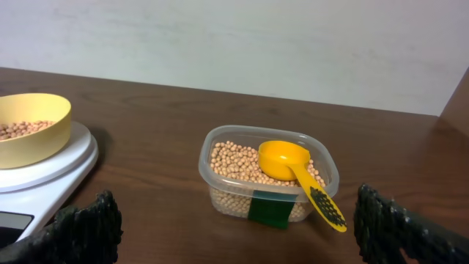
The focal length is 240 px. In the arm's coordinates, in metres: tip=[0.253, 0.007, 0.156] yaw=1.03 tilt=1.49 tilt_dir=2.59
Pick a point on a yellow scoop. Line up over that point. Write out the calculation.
Yellow scoop: at (287, 168)
Going straight down, the gripper lands: below the picture
Gap right in the picture: about 0.072 m
Gap up in the picture: about 0.156 m
Picture right, in the arm's axes = (cos(yaw), sin(yaw)) = (cos(1.03), sin(1.03)) = (0.515, 0.857)
Picture up, in the arm's axes = (-sin(yaw), cos(yaw)) = (-0.857, 0.515)
Move = gap right * picture right + gap up * picture up = 0.072 * (0.515, 0.857) + 0.156 * (-0.857, 0.515) = (-0.097, 0.142) m
Goal = tip + move = (0.253, 0.007) + (-0.097, 0.142) = (0.156, 0.149) m
Distance to move = sqrt((-0.097)^2 + 0.142^2) = 0.172 m
Lined up before moving (within 0.02 m)? 0.172 >= 0.02, so no
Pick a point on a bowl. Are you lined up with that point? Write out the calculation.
Bowl: at (30, 107)
Going straight down, the gripper lands: below the picture
Gap right in the picture: about -0.274 m
Gap up in the picture: about 0.231 m
Picture right, in the arm's axes = (cos(yaw), sin(yaw)) = (cos(1.03), sin(1.03)) = (0.515, 0.857)
Picture up, in the arm's axes = (-sin(yaw), cos(yaw)) = (-0.857, 0.515)
Move = gap right * picture right + gap up * picture up = -0.274 * (0.515, 0.857) + 0.231 * (-0.857, 0.515) = (-0.339, -0.116) m
Goal = tip + move = (0.253, 0.007) + (-0.339, -0.116) = (-0.086, -0.109) m
Distance to move = sqrt((-0.339)^2 + (-0.116)^2) = 0.358 m
Lined up (within 0.02 m)? 0.358 >= 0.02, so no
